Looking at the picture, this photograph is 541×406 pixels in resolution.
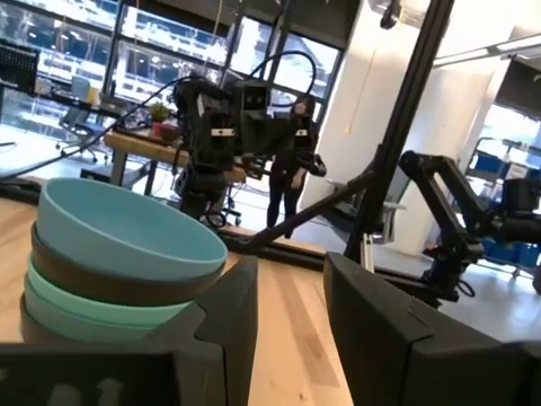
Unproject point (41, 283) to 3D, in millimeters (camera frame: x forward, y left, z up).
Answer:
(231, 150, -53)

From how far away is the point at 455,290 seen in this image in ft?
2.91

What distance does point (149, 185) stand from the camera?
2.97 metres

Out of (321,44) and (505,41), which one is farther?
(321,44)

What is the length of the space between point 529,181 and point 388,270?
1.144ft

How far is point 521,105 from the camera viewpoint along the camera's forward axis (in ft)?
16.01

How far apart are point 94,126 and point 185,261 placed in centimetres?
496.8

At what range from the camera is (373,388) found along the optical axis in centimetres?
7.3

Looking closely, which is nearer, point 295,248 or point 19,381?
point 19,381

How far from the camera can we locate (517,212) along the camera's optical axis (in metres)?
0.77

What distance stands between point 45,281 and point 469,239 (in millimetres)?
840

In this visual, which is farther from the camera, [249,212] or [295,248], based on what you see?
[249,212]

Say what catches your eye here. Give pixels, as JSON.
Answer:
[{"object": "turquoise-blue bowl", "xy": [123, 230]}]

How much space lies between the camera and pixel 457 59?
4443mm

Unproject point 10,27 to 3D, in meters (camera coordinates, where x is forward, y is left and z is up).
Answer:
(4.134, 3.047, 2.054)

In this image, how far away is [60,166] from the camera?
13.856 feet

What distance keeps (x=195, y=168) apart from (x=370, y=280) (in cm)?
64.0

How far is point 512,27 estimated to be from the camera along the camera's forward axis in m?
4.09
